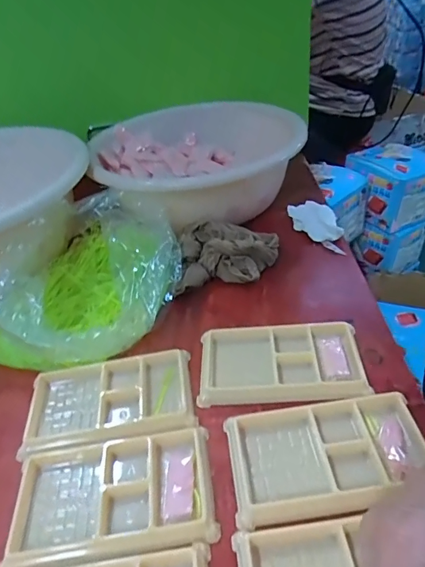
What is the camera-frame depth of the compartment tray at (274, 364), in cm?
37.1
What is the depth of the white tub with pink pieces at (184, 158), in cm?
60.4
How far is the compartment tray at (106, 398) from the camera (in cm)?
35.8
